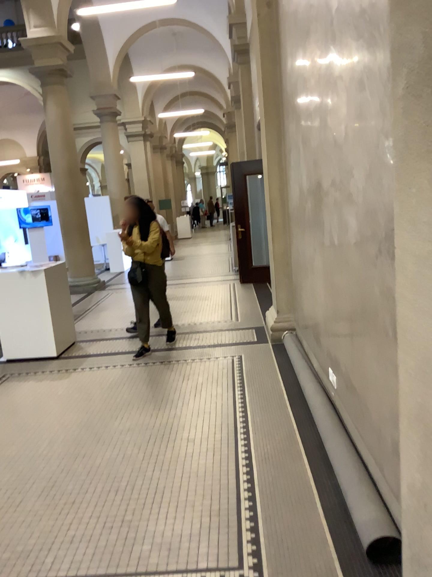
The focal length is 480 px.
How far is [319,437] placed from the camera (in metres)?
2.94

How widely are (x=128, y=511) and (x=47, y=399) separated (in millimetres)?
1934

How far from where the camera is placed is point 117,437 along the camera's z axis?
3279 mm

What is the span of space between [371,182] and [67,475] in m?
2.37

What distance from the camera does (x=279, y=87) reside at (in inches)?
165

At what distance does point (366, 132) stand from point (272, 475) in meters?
1.85

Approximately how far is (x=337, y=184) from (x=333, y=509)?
1.66 meters

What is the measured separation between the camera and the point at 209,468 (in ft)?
9.15

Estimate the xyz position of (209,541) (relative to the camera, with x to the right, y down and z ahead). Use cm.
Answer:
(-4, 118, 221)

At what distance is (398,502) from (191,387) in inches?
89.4

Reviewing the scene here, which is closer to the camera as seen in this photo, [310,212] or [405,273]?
[405,273]

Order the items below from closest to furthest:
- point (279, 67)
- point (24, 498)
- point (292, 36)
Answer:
point (24, 498) → point (292, 36) → point (279, 67)

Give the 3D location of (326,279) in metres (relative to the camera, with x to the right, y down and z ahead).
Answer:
(0.73, -0.05, 3.16)

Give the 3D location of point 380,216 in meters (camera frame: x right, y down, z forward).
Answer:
(0.64, -0.27, 1.85)

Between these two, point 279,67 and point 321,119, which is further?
point 279,67

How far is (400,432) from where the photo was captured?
1.32 metres

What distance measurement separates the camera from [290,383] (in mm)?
3949

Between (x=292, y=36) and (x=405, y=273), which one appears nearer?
(x=405, y=273)

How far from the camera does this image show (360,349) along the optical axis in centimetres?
241

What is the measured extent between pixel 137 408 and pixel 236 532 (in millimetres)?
1656

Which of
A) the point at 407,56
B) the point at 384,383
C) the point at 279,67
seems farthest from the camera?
the point at 279,67

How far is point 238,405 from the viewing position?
11.8ft

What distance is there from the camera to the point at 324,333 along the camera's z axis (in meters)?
3.43
